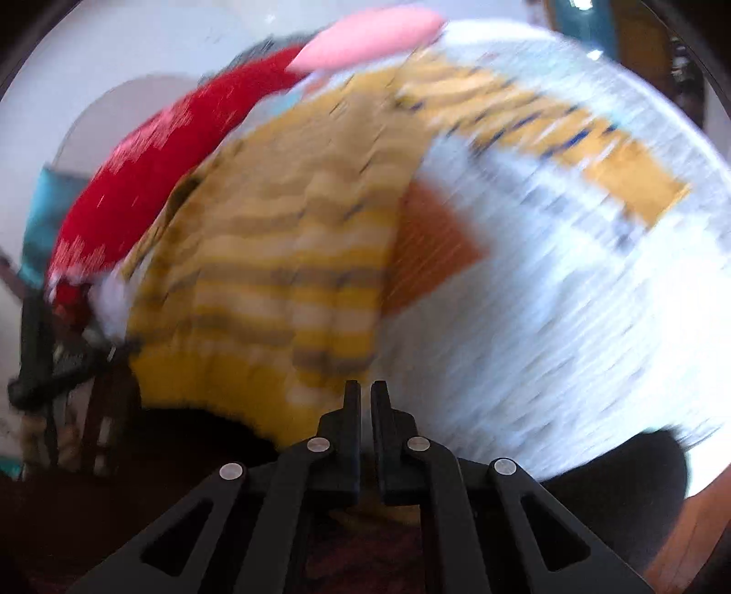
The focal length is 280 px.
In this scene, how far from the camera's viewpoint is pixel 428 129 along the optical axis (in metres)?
0.174

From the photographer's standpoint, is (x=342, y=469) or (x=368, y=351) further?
(x=368, y=351)

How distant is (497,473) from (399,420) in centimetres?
3.8

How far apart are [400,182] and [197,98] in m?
0.765

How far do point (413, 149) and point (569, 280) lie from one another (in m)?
0.132

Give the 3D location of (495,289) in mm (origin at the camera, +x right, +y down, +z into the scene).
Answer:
(57, -10, 111)

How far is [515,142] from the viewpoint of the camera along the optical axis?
13.1cm

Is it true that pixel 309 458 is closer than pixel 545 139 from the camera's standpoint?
Yes

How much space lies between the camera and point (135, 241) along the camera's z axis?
53.3 centimetres

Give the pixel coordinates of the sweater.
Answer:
(273, 255)

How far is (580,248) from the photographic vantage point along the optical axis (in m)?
0.092

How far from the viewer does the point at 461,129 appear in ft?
0.521

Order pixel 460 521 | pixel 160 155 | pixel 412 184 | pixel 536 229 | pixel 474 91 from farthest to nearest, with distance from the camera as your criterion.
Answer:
pixel 160 155, pixel 474 91, pixel 412 184, pixel 536 229, pixel 460 521

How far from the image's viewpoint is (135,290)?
0.992ft

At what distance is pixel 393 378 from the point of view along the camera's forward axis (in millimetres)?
123

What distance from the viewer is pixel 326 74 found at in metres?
0.539

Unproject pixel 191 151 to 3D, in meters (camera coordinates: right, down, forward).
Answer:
(-0.437, -0.418, 0.535)

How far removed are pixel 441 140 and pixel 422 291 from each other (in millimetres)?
116
